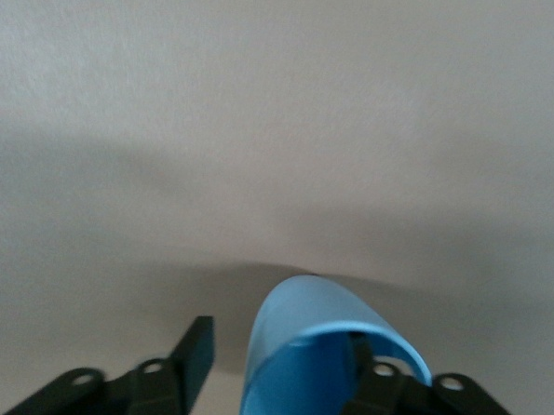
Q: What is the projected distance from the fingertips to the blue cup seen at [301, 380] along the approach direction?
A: roughly 4.6 centimeters
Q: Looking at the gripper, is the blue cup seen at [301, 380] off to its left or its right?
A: right
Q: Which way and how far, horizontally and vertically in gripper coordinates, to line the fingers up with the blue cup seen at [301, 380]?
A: right 1.0 centimeters, down 4.1 centimeters
